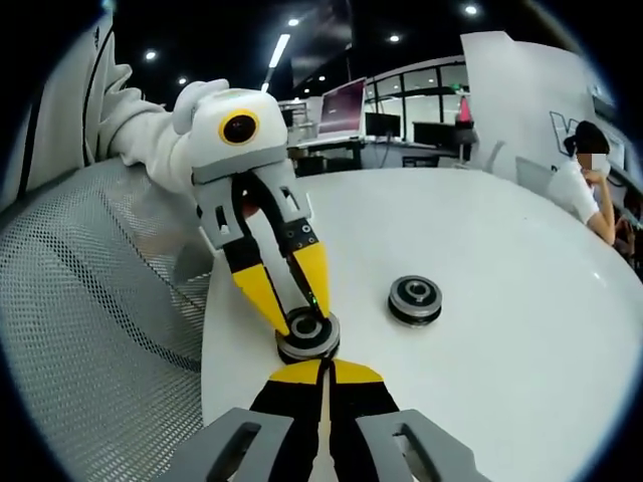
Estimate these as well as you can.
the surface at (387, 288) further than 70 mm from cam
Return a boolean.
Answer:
true
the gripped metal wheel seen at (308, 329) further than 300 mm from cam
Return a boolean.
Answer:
false
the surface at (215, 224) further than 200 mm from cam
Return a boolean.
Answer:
false
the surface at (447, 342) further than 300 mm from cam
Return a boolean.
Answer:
false
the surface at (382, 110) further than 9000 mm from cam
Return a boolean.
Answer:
false
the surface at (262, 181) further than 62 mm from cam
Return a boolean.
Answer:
true
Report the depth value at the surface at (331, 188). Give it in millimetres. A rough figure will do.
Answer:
470 mm
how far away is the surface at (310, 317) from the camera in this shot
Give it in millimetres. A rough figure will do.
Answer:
133 mm
